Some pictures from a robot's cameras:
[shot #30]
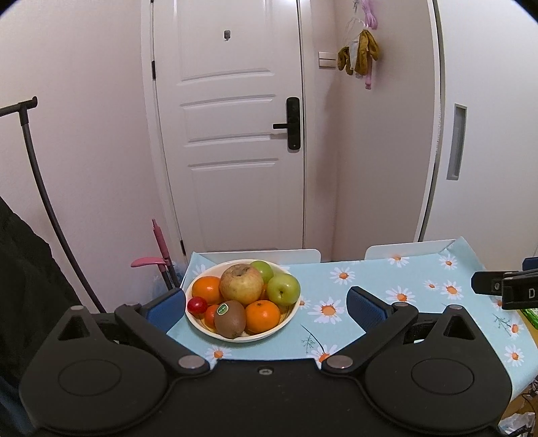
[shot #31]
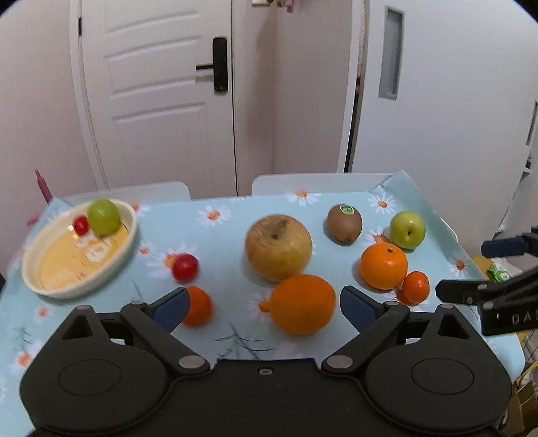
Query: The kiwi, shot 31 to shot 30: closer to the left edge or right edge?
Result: Left edge.
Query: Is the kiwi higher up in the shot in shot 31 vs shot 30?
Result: Yes.
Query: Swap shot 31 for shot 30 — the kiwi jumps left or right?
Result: Left.
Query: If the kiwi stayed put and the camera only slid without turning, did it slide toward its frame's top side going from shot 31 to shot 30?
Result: Yes.
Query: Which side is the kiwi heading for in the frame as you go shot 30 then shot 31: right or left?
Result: Right.
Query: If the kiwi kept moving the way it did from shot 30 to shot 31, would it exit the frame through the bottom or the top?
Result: The top.
